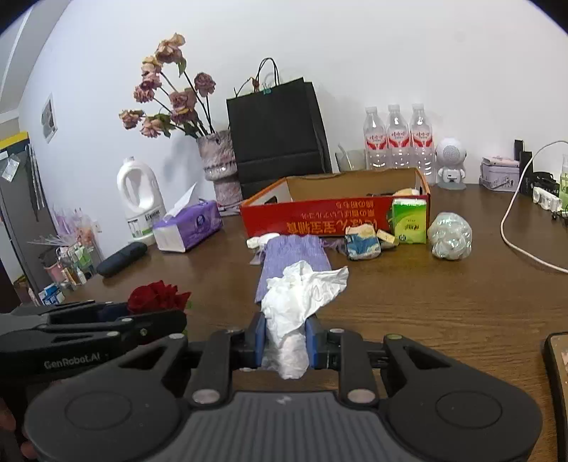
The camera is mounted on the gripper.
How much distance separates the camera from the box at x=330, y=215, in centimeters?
40.6 cm
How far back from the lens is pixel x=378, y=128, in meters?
0.595 m
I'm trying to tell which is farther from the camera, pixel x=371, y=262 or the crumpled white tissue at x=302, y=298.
Pixel x=371, y=262
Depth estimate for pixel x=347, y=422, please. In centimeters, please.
4.7 cm
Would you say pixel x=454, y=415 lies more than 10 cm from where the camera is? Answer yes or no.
No
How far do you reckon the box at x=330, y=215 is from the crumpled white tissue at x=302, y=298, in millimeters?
291 mm
